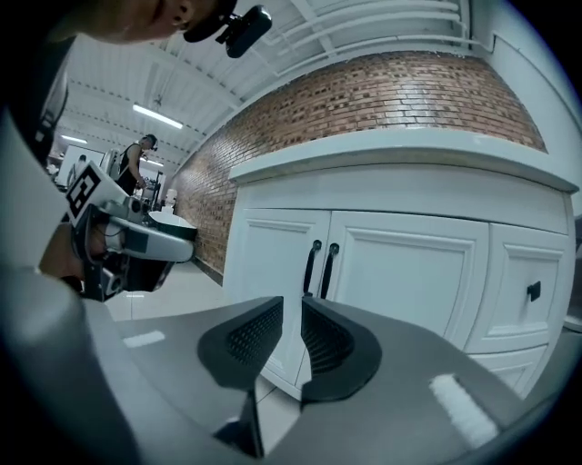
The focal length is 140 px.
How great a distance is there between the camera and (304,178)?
0.309m

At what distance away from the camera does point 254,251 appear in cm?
37.1

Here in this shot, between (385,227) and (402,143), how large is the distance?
0.464 feet

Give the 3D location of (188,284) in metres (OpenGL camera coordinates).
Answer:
(-1.073, -0.558, -1.175)

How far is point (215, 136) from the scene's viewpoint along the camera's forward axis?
2.231 meters

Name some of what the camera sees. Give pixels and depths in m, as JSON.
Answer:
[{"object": "handles", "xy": [311, 266], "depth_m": 0.261}]

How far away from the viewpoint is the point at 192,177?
2692 millimetres

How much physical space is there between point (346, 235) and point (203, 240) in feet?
6.751

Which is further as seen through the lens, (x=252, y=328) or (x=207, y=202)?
(x=207, y=202)

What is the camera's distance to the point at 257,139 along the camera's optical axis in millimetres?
1301

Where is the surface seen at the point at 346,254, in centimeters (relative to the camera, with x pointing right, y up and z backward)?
(9.7, -4.3, -23.4)

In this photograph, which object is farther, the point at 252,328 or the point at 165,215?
the point at 165,215

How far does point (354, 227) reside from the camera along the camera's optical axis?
0.765 feet

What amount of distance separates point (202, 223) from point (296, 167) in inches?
81.28

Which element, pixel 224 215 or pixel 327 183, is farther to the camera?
pixel 224 215

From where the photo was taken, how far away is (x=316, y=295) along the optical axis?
252 millimetres

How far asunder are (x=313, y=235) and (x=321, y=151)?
17.0cm

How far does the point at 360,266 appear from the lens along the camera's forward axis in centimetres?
21.8
